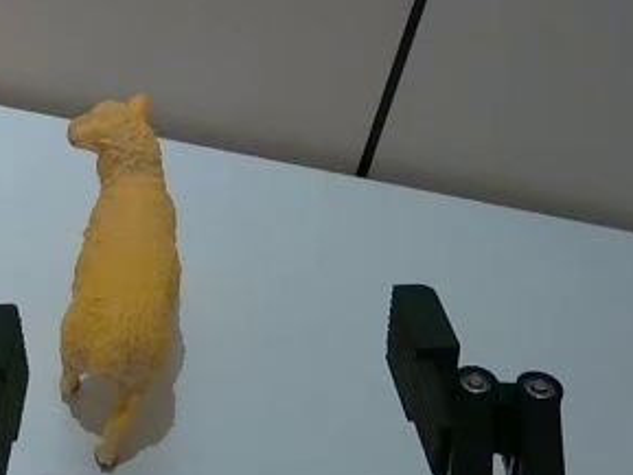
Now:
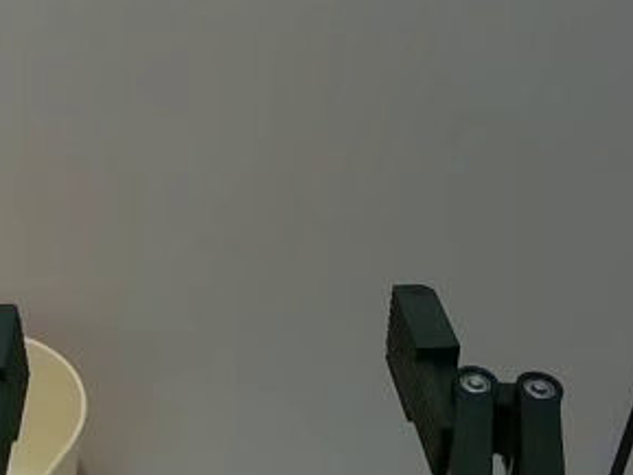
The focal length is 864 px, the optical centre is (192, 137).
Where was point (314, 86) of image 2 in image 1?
out of view
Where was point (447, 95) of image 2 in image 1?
out of view
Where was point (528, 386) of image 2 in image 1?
on the gripper
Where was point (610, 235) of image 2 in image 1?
out of view
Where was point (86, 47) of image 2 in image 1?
out of view
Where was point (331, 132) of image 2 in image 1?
out of view
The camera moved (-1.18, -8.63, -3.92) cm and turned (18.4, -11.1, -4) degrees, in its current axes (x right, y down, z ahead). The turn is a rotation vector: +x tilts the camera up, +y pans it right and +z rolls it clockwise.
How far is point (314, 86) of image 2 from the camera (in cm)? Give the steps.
Match in image 1: out of view, so can't triangulate
Estimated depth ≈ 32.9 cm
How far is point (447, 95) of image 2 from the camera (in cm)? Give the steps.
Match in image 1: out of view, so can't triangulate
Estimated depth ≈ 31.5 cm
